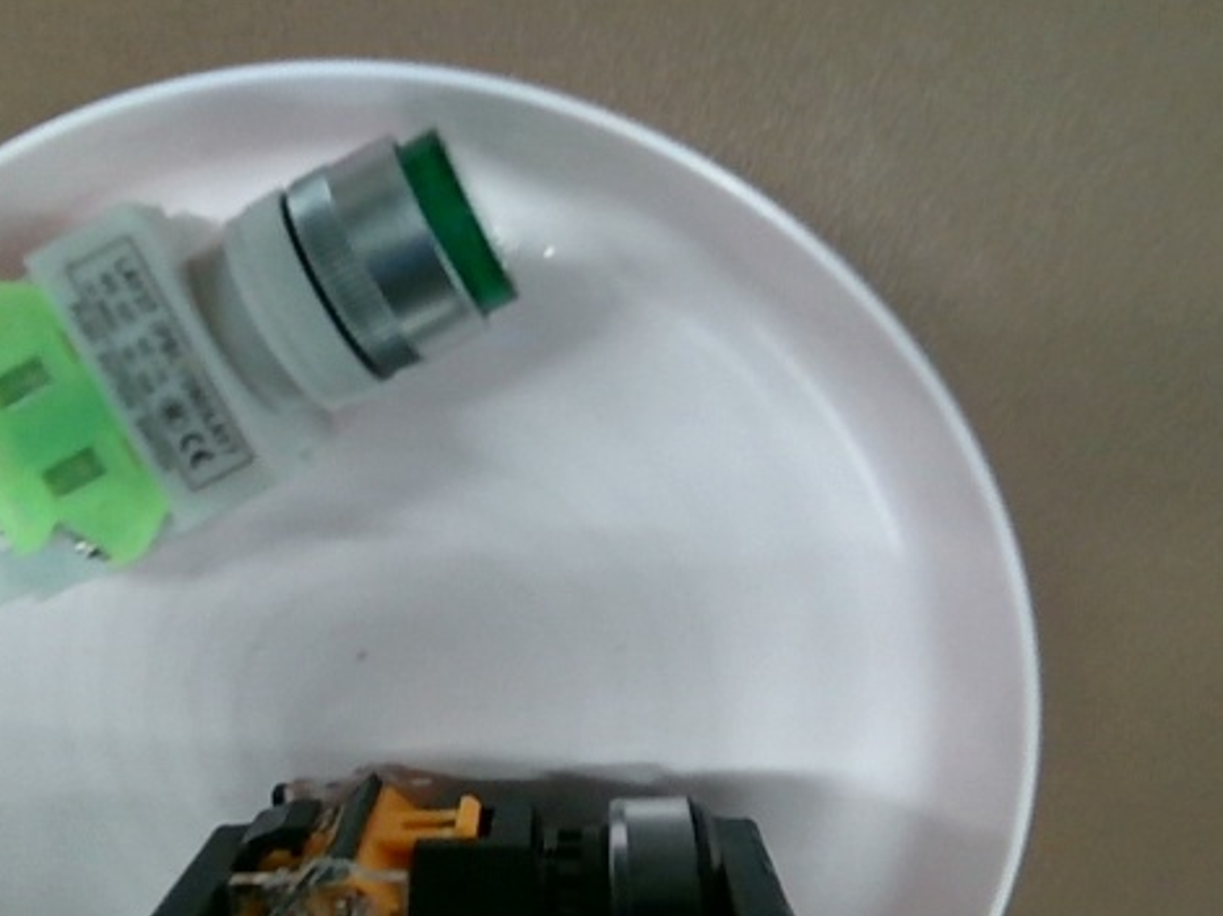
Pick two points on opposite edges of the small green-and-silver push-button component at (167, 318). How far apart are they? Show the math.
True span ≈ 3.6 cm
Edges: (114, 212), (254, 492)
Span in pixels = √((254 - 114)² + (492 - 212)²) = 313 px
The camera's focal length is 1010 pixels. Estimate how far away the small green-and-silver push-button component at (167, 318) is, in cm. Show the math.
Distance = focal length · true span / span in pixels = 1010 · 3.6 / 313 = 11.6 cm
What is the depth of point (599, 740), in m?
0.16
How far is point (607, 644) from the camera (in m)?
0.15
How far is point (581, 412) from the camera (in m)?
0.14
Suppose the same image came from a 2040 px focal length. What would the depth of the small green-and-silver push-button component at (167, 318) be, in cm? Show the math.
Distance = focal length · true span / span in pixels = 2040 · 3.6 / 313 = 23.5 cm
